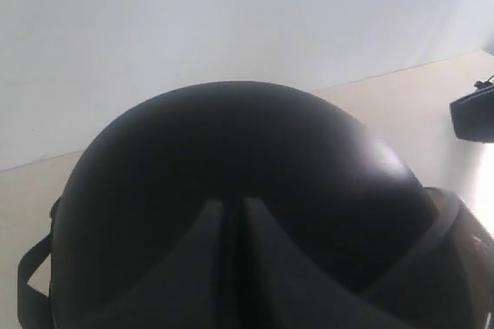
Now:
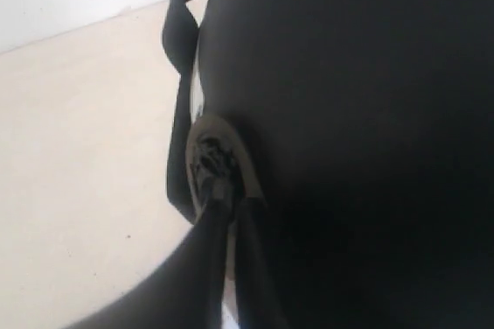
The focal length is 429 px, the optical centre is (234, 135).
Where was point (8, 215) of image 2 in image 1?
out of view
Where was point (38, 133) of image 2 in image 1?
out of view
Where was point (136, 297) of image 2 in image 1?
on the gripper
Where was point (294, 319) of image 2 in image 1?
on the gripper
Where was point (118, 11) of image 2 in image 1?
[32, 160]
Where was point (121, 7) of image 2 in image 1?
[36, 156]
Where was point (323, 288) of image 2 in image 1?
on the gripper
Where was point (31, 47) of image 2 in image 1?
out of view
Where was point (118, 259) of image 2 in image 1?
out of view
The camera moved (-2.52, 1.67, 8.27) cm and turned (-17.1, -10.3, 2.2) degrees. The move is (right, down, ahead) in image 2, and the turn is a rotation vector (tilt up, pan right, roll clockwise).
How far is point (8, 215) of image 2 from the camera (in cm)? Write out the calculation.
Match in image 1: out of view, so can't triangulate
Depth by eye ≈ 43.7 cm
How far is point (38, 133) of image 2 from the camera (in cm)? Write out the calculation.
Match in image 1: out of view, so can't triangulate
Depth by eye ≈ 49.7 cm
